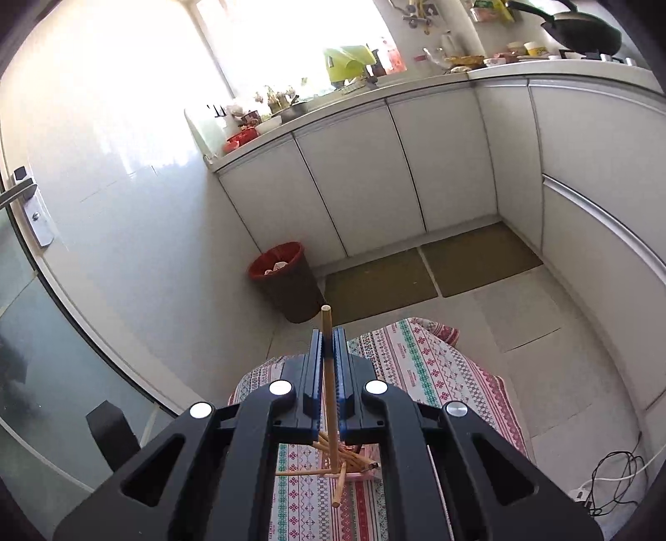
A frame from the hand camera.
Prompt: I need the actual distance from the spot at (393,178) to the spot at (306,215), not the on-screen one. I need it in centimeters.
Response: 41.9 cm.

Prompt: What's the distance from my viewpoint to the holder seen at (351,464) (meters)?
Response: 0.295 m.

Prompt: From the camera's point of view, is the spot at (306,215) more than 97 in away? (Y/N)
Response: N.

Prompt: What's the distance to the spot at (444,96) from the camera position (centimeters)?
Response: 76.7 cm.

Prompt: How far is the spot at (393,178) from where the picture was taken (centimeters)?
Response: 100.6 cm.

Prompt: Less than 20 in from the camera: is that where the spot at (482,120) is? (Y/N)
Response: N.

